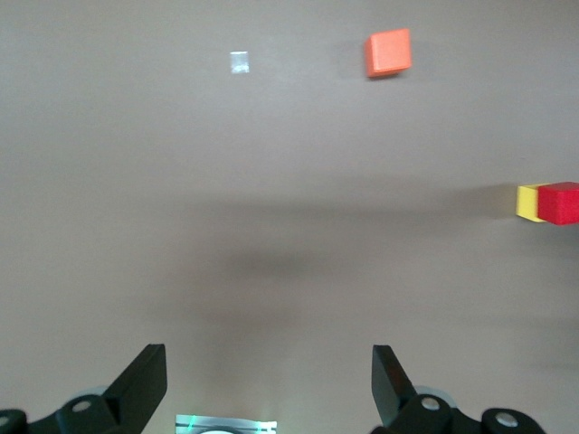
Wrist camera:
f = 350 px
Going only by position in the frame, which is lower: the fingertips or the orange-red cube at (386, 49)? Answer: the fingertips
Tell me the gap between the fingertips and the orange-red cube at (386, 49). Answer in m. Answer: 0.440 meters
